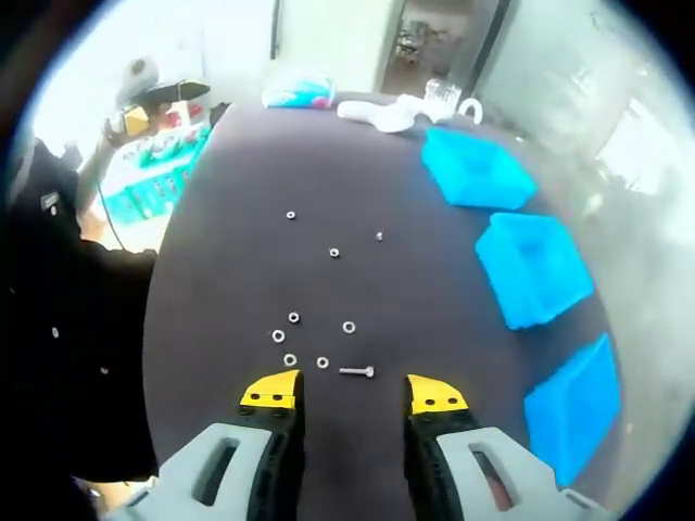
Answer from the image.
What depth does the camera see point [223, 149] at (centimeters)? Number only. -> 27
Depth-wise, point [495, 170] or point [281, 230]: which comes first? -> point [281, 230]
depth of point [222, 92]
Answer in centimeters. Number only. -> 108
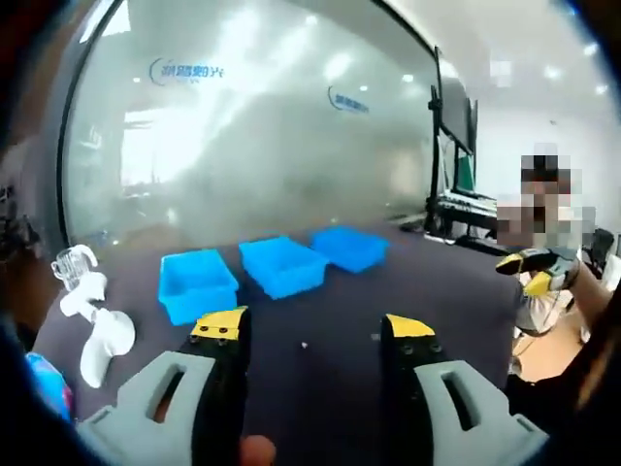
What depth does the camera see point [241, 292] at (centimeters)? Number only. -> 33
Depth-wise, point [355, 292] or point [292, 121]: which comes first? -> point [355, 292]
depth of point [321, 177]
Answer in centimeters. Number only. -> 76
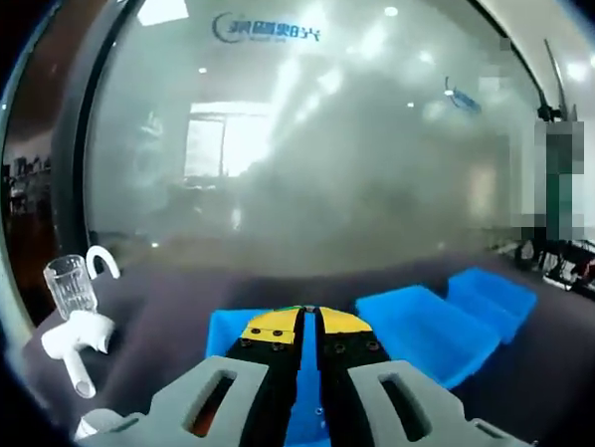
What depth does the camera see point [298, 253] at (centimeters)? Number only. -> 43
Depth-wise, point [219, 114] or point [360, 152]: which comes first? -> point [219, 114]
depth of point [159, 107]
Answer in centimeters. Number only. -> 30
